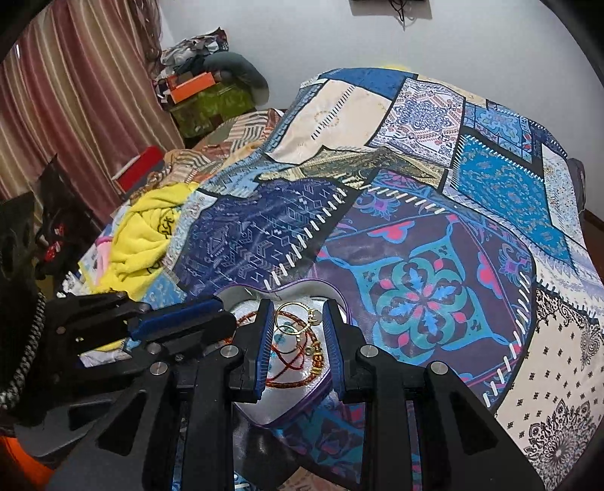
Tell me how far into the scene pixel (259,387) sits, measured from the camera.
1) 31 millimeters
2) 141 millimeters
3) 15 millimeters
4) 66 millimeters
4
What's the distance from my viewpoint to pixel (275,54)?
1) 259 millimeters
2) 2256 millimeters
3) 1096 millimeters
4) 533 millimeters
3
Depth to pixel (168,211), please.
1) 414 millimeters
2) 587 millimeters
1
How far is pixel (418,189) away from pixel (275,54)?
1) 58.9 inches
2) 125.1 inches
1
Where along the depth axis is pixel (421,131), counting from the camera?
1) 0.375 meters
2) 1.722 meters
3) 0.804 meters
1
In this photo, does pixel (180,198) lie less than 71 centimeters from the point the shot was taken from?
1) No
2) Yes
2
